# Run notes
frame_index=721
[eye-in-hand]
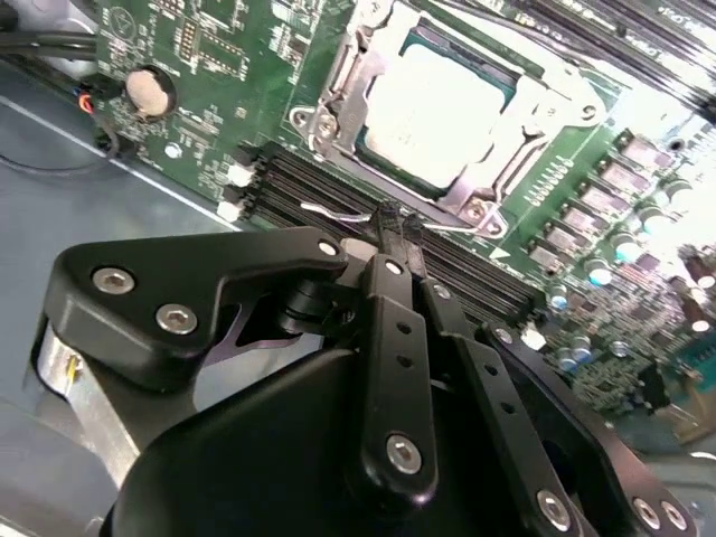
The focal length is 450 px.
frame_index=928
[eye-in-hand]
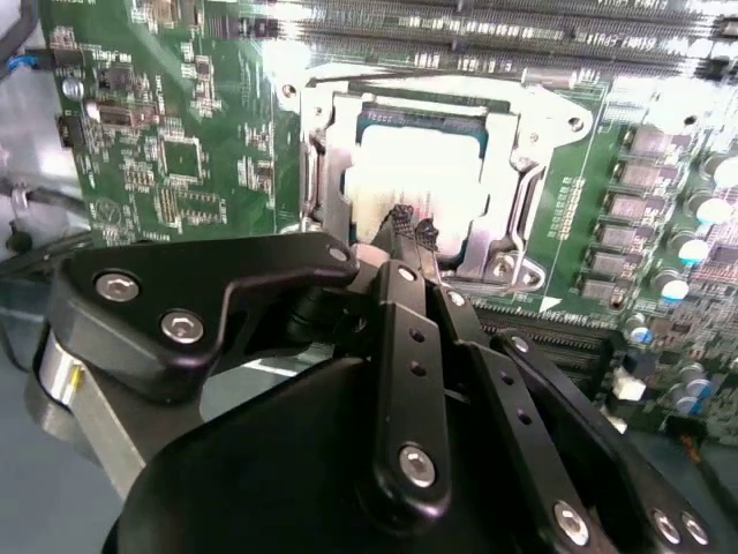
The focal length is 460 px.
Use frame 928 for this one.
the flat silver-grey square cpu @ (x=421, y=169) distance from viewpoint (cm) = 15.2
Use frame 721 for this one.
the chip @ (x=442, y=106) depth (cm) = 15.9
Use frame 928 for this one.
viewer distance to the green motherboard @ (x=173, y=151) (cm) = 17.7
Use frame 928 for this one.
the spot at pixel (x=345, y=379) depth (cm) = 8.3
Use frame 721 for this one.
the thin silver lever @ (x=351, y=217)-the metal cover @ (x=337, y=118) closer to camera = metal cover
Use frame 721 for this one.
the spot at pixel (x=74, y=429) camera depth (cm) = 7.6
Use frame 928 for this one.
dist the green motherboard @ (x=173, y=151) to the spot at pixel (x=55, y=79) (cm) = 5.2
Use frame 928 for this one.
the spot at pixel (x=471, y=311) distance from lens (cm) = 12.4
